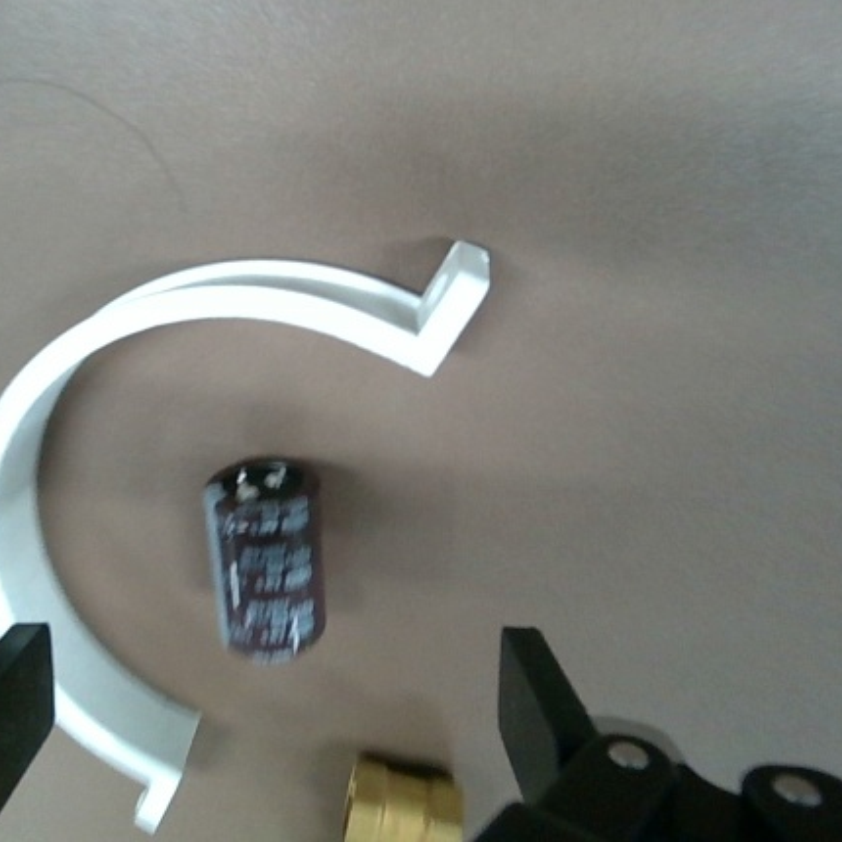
Estimate depth: the dark cylindrical capacitor.
(A) 19 cm
(B) 9 cm
(A) 19 cm

